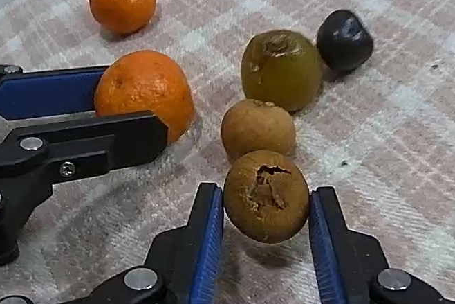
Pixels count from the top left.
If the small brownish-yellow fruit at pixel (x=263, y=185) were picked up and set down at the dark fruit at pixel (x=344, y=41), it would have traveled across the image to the right.
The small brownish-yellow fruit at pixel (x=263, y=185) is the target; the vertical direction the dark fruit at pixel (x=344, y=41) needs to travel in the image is down.
